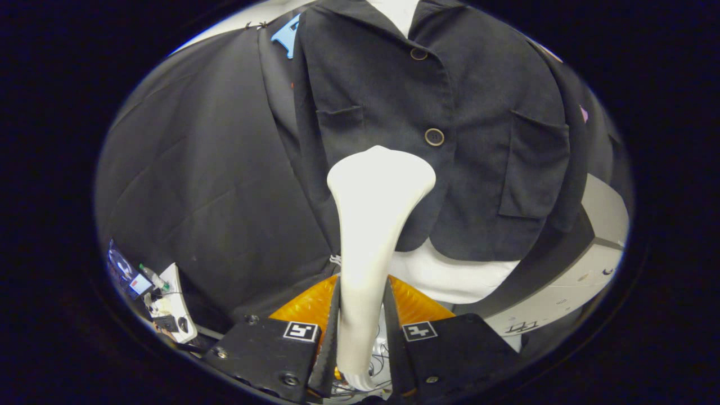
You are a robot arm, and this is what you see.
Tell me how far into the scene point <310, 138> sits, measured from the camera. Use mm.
277

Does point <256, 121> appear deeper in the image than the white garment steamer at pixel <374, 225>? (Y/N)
Y.

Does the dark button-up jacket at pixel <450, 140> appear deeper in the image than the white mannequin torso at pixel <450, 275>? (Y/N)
N.

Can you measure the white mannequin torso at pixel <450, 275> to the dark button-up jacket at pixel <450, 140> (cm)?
23.8

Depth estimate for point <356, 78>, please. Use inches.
6.6

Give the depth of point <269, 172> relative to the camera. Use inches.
29.9

